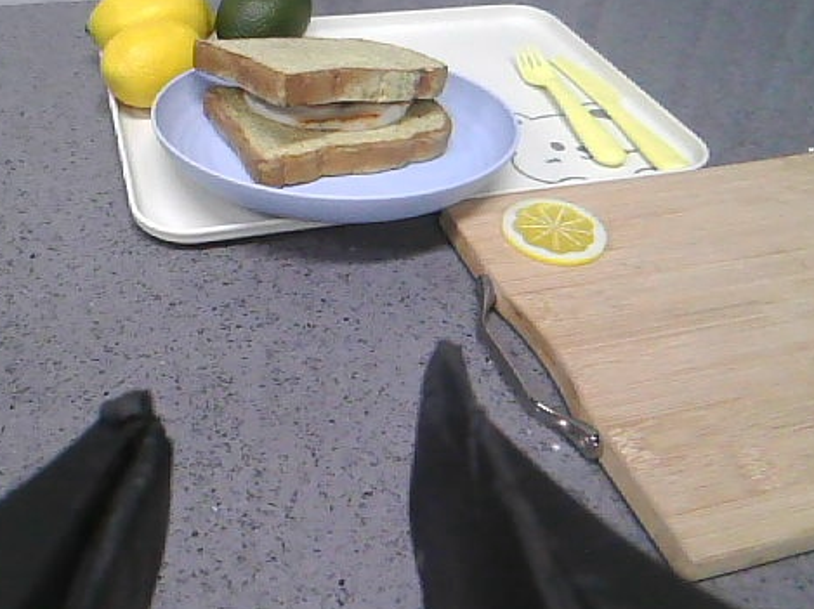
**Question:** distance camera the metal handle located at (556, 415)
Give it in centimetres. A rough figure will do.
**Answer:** 38 centimetres

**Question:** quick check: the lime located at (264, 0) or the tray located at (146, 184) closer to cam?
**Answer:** the tray

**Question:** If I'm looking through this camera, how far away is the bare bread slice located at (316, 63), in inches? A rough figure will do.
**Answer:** 19 inches

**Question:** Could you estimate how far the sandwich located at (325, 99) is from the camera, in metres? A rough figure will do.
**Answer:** 0.48 metres

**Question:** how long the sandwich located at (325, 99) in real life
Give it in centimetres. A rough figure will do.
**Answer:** 15 centimetres

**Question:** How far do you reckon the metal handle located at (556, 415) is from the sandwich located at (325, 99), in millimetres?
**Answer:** 212 millimetres

